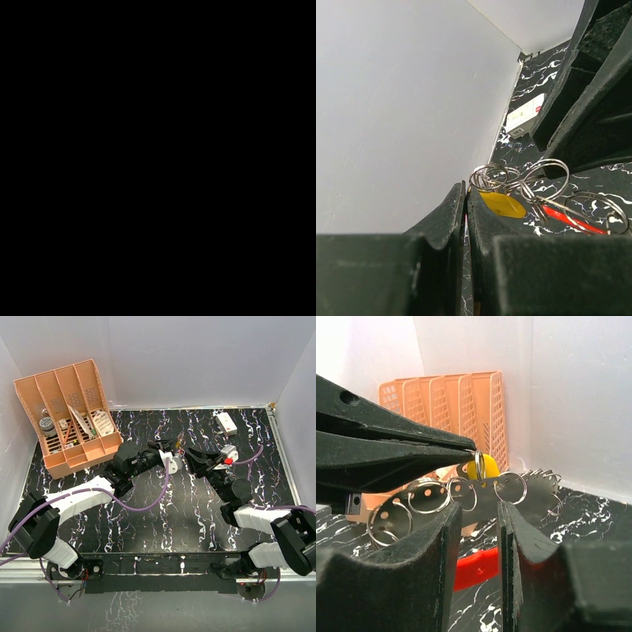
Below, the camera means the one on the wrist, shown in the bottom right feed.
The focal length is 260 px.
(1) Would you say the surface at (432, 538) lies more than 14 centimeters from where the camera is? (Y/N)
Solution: N.
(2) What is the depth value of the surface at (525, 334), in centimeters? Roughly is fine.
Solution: About 59 centimeters.
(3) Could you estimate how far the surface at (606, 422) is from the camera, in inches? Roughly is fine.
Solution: About 21 inches.
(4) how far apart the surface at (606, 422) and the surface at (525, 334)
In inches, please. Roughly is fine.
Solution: About 11 inches.
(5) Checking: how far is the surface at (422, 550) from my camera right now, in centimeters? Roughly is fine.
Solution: About 8 centimeters.
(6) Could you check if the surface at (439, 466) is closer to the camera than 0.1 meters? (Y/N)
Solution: N.
